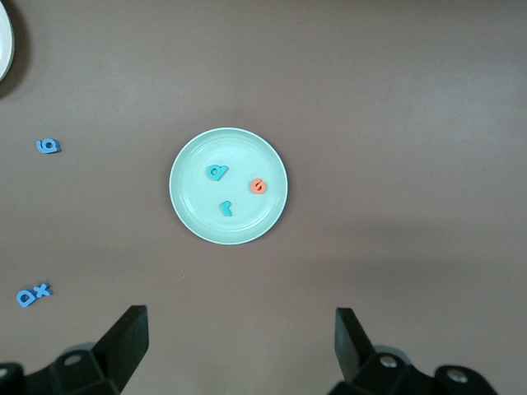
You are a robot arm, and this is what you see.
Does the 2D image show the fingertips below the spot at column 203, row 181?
Yes.

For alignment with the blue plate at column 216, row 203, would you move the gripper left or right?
Left.

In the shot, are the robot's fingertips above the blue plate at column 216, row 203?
No.

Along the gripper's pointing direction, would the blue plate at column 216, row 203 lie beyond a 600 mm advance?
No.

